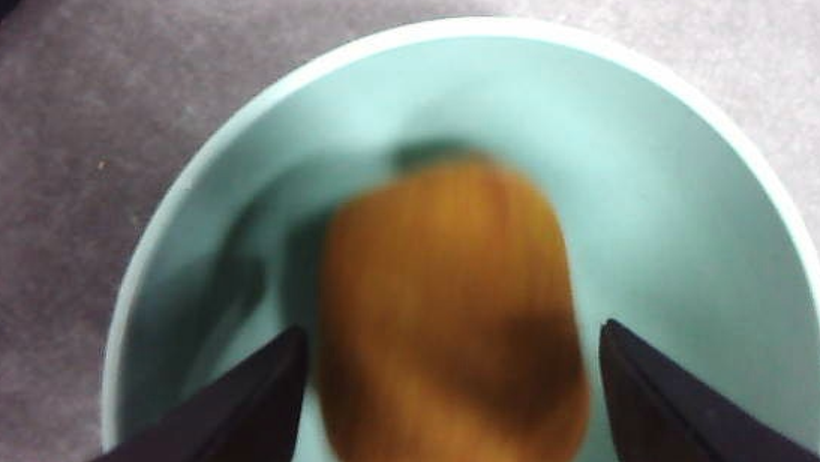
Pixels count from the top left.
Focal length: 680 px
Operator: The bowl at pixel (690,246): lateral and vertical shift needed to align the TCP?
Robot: right: 48 millimeters / up: 8 millimeters
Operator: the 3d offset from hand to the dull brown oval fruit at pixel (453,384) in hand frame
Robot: left: 2 millimeters / down: 2 millimeters / back: 9 millimeters
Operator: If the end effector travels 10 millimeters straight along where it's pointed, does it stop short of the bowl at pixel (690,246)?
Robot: yes
